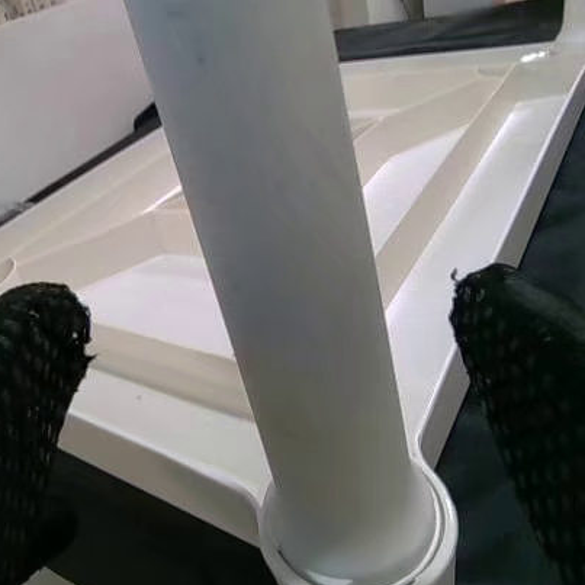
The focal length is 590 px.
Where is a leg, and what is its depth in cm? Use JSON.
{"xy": [257, 211], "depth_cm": 10.1}
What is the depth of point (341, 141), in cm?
10.2
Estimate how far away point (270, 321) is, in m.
0.110
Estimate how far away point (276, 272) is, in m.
0.105
